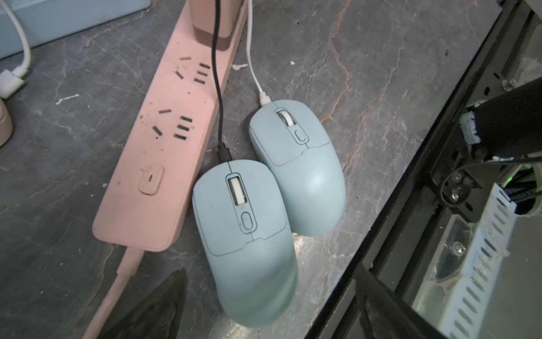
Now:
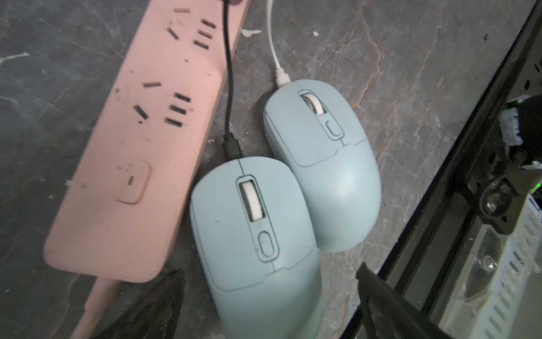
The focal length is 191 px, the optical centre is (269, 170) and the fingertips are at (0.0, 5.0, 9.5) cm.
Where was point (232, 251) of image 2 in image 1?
[221, 225]
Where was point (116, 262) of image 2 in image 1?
[140, 236]
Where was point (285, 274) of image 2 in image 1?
[261, 242]
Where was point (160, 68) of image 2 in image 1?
[170, 99]
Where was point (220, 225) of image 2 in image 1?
[213, 208]
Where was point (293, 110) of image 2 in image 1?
[270, 123]
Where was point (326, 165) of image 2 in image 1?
[294, 163]
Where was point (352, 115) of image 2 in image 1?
[319, 125]
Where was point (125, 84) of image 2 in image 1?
[146, 112]
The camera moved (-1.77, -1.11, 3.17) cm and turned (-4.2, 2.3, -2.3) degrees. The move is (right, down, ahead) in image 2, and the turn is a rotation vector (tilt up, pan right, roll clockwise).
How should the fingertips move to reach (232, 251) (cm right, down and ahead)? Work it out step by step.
Match in image 1: (221, 225)
Lens distortion: small
With the camera's turn undone = (221, 225) rotated by (4.2, -2.3, 2.3) degrees = (212, 209)
Disparity in y = 209 − 251 = -42 px
Pixels from centre = 209 − 170 = 39 px
Depth = (focal length × move down − pixels from centre × move ahead) ÷ disparity = (191 × (-1.11) − 39 × 3.17) ÷ (-42) = (-212.01 − 123.63) ÷ (-42) = -335.64 ÷ (-42) = 8.0 cm
Right of the camera ≈ -1.5 cm
Down from the camera ≈ 3.2 cm
From the fingertips = (right, down, depth) − fingertips = (-1.5, 3.2, 8.0) − (0.0, 5.0, 9.5) = (-1.5, -1.8, -1.5) cm
Between the fingers? no
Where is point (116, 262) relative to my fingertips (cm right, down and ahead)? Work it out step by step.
Match in image 1: (140, 236)
Lens distortion: small
With the camera's turn undone = (140, 236) rotated by (4.2, -2.3, 2.3) degrees = (129, 217)
Disparity in y = 217 − 262 = -45 px
Pixels from centre = 217 − 170 = 47 px
Depth = (focal length × move down − pixels from centre × move ahead) ÷ disparity = (191 × (-1.11) − 47 × 3.17) ÷ (-45) = (-212.01 − 148.99) ÷ (-45) = -361 ÷ (-45) = 8.0 cm
Right of the camera ≈ -6.5 cm
Down from the camera ≈ 3.6 cm
From the fingertips = (right, down, depth) − fingertips = (-6.5, 3.6, 8.0) − (0.0, 5.0, 9.5) = (-6.5, -1.4, -1.5) cm
Between the fingers? no
